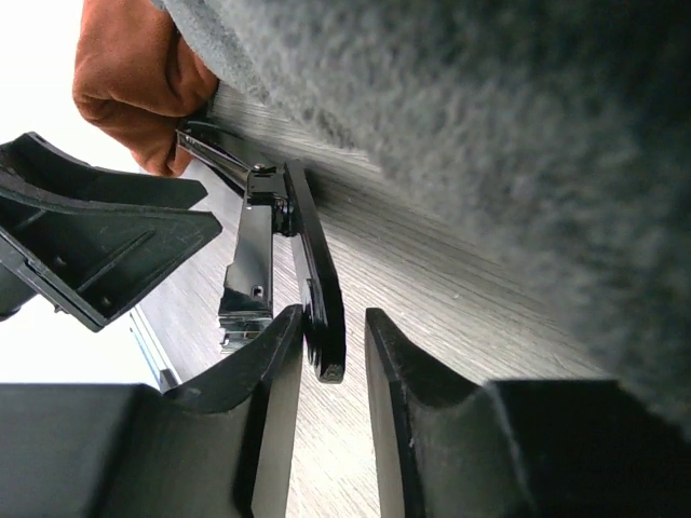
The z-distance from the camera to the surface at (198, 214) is 0.235 m.
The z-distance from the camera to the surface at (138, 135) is 0.335 m.
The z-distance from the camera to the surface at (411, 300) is 0.192 m.
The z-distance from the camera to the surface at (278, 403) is 0.088 m.
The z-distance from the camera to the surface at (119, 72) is 0.295 m.
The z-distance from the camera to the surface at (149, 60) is 0.304 m.
